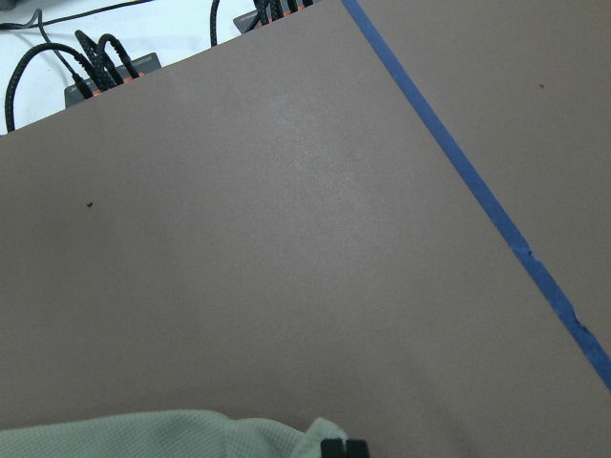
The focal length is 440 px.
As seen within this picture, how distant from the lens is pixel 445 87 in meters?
0.290

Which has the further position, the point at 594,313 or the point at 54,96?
the point at 54,96

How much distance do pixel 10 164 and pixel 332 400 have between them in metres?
0.252

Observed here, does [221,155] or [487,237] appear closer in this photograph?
[487,237]

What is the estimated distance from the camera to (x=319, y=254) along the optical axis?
0.252 metres

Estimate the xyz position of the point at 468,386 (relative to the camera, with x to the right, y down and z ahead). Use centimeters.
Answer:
(8.1, 8.0, 22.1)

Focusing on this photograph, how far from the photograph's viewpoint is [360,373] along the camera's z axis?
0.226 metres

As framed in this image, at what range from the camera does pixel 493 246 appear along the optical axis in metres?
0.248

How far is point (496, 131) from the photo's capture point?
27.5 centimetres

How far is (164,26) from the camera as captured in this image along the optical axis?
41.5cm

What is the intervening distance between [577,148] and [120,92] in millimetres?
298

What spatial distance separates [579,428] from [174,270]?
0.223 m

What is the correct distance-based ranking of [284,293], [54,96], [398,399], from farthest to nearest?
[54,96] → [284,293] → [398,399]

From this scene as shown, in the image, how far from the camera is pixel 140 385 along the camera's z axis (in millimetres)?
230

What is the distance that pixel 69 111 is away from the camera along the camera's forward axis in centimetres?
30.0

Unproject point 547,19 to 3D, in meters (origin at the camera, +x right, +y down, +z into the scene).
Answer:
(0.168, -0.145, 0.306)

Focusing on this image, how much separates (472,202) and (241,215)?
136mm

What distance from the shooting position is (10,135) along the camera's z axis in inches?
11.64

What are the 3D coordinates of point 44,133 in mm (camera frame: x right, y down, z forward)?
(-176, -63, 295)

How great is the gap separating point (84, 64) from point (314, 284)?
0.830 ft

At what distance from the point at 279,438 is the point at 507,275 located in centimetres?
14.6

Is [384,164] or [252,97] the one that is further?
[252,97]

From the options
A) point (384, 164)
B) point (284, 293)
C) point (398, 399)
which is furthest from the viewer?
point (384, 164)
